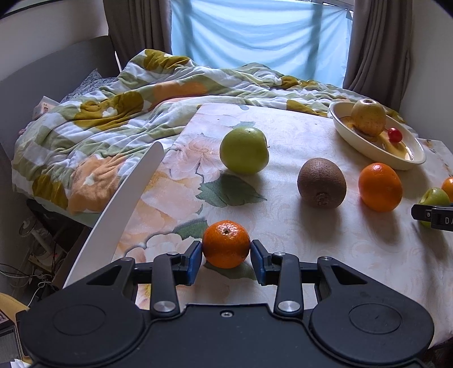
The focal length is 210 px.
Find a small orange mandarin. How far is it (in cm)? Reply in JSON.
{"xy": [226, 244], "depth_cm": 13.6}
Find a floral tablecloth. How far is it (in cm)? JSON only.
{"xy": [283, 226], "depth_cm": 18.9}
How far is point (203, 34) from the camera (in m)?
1.19
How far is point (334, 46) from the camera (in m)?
1.07
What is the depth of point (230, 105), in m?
0.38
